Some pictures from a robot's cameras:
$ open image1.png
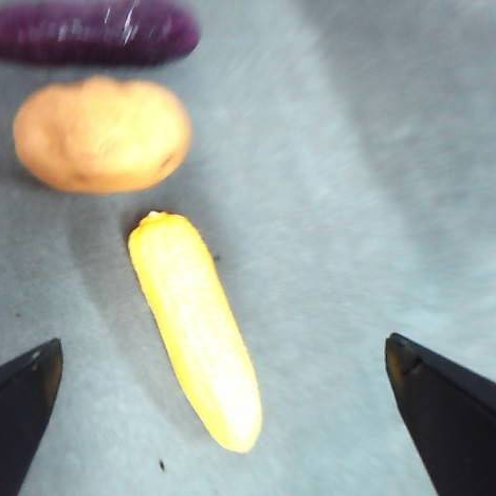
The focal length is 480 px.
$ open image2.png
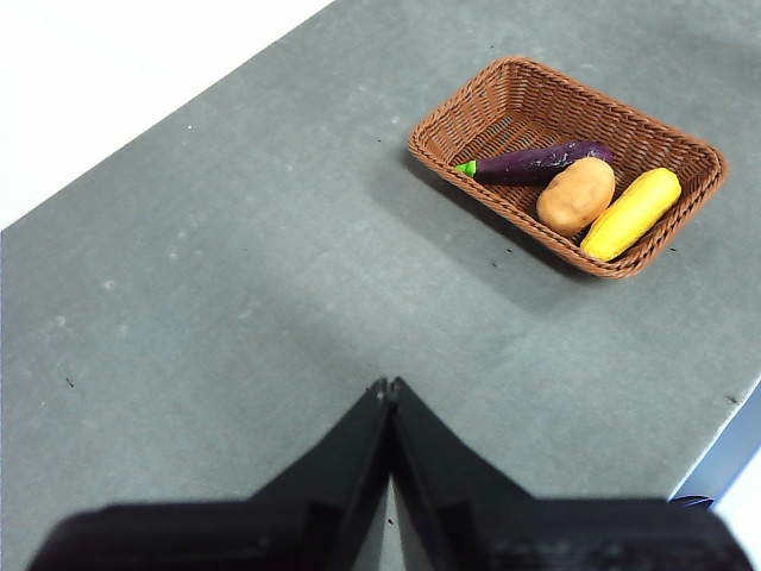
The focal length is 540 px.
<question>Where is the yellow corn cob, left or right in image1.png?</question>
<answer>left</answer>
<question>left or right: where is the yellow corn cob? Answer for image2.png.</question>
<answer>right</answer>
